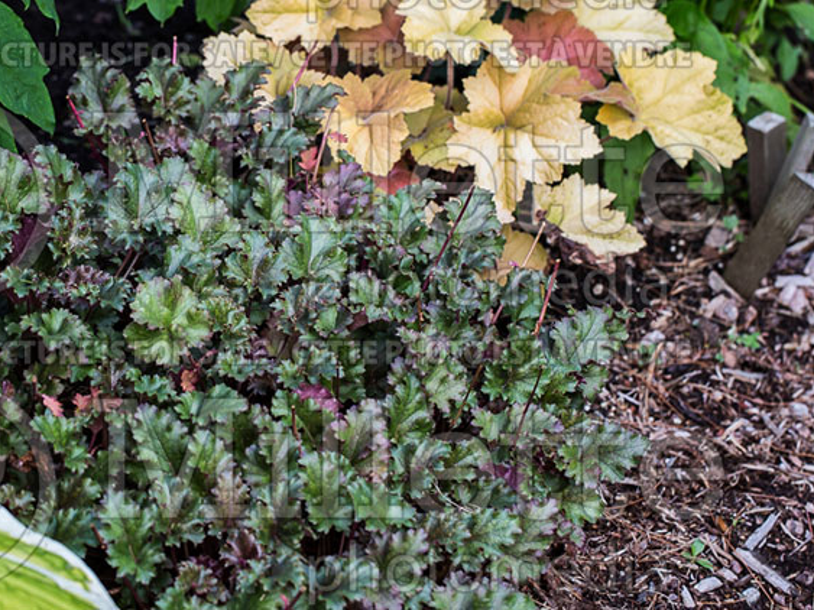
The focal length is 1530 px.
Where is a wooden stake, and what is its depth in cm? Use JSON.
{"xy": [772, 233], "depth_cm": 108.2}
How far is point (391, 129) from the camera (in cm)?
102.4
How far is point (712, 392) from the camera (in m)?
1.047
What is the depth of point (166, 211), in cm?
87.7
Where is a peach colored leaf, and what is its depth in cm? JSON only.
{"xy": [522, 127], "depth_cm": 103.8}
